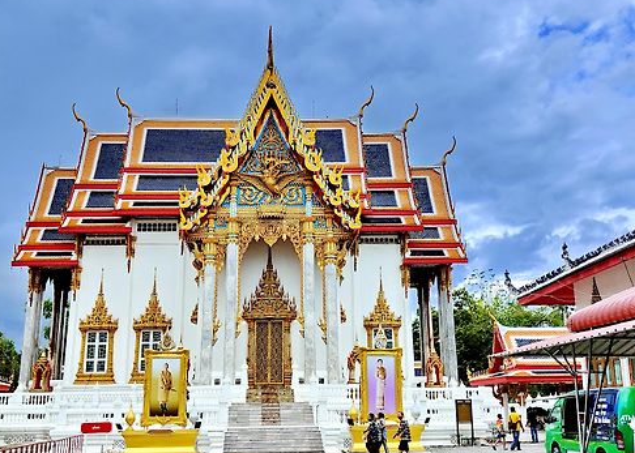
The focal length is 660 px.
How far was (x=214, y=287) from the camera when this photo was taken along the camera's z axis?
67.5ft

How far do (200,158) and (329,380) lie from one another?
10980mm

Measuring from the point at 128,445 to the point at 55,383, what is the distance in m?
8.36

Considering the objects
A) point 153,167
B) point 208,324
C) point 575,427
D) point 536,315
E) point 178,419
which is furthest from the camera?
point 536,315

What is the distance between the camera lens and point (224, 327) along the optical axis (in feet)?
67.3

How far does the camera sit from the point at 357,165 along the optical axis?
2569cm

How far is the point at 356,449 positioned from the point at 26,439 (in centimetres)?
977

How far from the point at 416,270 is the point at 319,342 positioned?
23.7ft

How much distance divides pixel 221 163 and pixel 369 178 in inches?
289

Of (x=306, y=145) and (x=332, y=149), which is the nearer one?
(x=306, y=145)

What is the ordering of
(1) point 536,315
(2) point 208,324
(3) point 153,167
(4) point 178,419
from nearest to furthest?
(4) point 178,419
(2) point 208,324
(3) point 153,167
(1) point 536,315

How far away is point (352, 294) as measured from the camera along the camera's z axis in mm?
23140

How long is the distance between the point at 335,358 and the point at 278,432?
12.5 feet

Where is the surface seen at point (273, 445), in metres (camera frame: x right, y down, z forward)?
(-1.10, 5.52, 16.37)

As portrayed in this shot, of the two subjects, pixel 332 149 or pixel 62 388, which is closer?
pixel 62 388

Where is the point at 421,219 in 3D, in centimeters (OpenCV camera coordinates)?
(397, -24, 2537)

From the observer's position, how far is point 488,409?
68.9ft

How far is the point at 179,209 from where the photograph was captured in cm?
2218

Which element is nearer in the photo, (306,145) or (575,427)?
(575,427)

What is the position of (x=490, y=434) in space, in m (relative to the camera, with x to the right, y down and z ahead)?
(5.37, 6.45, 20.42)

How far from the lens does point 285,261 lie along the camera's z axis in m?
22.8

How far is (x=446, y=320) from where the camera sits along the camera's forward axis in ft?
81.9

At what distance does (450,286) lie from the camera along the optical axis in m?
25.1
